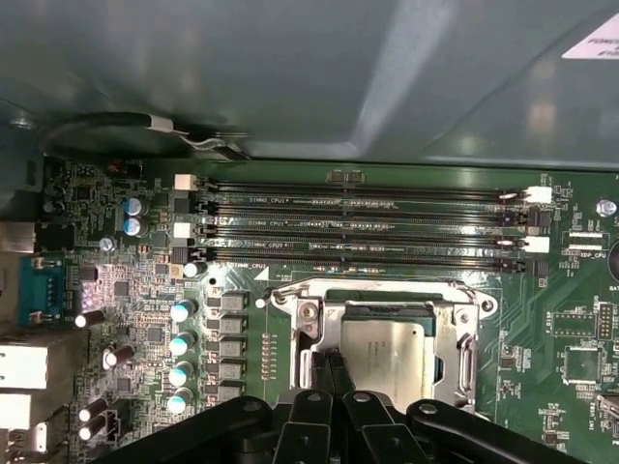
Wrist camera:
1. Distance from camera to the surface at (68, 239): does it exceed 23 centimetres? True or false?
False.
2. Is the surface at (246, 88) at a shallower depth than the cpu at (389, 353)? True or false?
True.
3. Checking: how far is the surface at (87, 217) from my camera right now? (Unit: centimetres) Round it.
Somewhere near 18 centimetres.
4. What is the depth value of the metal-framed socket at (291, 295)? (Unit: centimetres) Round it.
18 centimetres or so.
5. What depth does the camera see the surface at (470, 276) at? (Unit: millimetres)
That's 176 millimetres.
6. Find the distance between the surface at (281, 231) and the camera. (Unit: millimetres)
Estimated at 177 millimetres.
